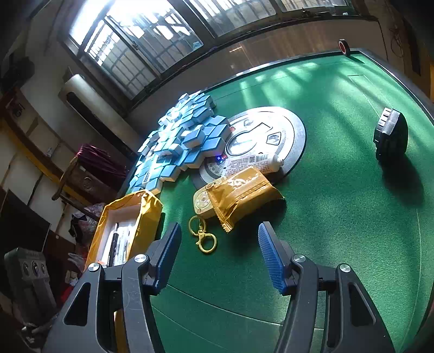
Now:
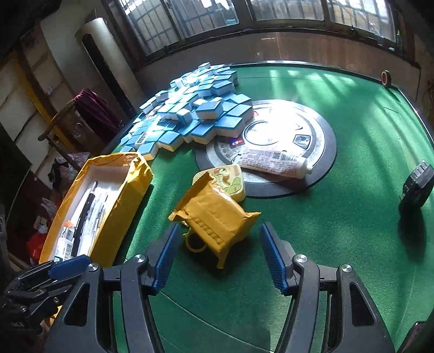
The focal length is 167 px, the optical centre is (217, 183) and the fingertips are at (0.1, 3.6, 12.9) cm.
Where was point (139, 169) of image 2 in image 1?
[149, 202]
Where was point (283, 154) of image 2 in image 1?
[257, 156]
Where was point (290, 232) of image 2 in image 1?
[275, 217]
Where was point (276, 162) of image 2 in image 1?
[253, 165]
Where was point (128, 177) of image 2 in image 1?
[142, 210]
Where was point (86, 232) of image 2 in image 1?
[117, 264]
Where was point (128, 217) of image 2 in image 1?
[149, 241]
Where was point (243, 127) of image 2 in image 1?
[224, 144]
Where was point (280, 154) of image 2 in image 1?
[255, 157]
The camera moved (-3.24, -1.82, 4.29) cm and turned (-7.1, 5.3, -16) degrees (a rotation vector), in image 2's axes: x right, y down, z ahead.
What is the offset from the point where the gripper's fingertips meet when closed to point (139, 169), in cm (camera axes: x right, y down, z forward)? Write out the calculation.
Same point in image 1: (149, 202)
Lens distortion: too large to triangulate
Depth ≈ 22.6 cm
Right of the camera ≈ -11.5 cm
Down from the camera ≈ -2.1 cm
From the fingertips = (right, down, depth) - fingertips = (-11.5, -2.1, 22.6) - (0.1, 3.6, 12.9) = (-11.6, -5.7, 9.7) cm
Would the fingertips close on that exact spot? no
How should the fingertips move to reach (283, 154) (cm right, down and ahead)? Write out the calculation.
Same point in image 1: (257, 156)
Lens distortion: too large to triangulate
Depth ≈ 19.2 cm
Right of the camera ≈ 8.1 cm
Down from the camera ≈ -3.6 cm
From the fingertips = (right, down, depth) - fingertips = (8.1, -3.6, 19.2) - (0.1, 3.6, 12.9) = (8.0, -7.2, 6.3) cm
Would the fingertips close on that exact spot? no
